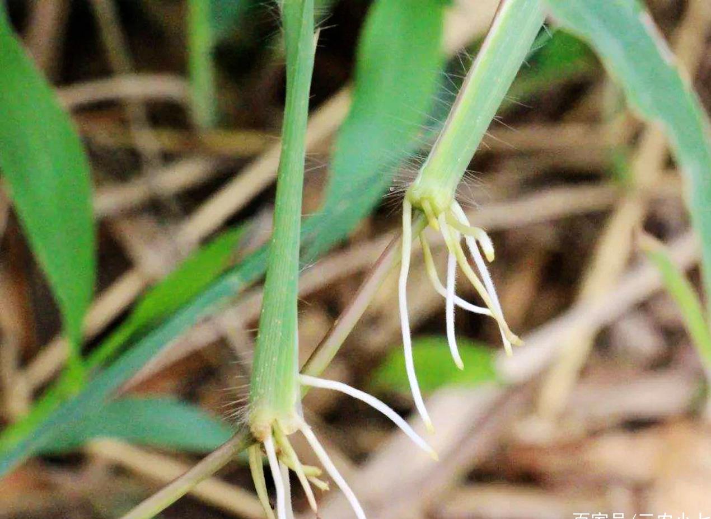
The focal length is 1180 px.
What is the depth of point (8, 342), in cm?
17.0
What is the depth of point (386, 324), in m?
0.186
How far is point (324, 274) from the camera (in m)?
0.180
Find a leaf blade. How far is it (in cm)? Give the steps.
Pixel: (145, 427)
Edges: (47, 442), (227, 425)
Span in pixels = √((227 - 47)² + (442 - 425)²) = 181 px
Actual span ≈ 2.2 cm
Distance = focal length · actual span / span in pixels = 1180 · 2.2 / 181 = 14.3 cm
